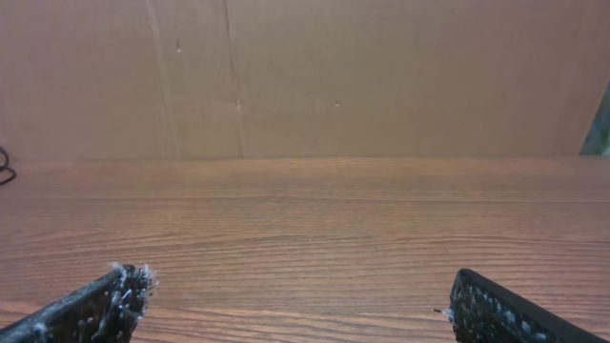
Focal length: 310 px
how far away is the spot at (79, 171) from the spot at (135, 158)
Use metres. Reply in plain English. A string stretched from the spot at (135, 158) to the spot at (79, 171) would measure 0.107 m.
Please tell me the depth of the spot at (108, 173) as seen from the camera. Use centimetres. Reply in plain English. The spot at (108, 173) is at a depth of 61.2 cm.
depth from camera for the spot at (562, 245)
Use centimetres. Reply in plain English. From the viewpoint of this photo, the spot at (562, 245) is 37.5 cm away.
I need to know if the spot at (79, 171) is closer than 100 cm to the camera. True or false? True
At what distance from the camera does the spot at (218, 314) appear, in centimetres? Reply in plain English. The estimated depth of the spot at (218, 314) from the camera is 30.5 cm.
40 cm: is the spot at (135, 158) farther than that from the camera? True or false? True
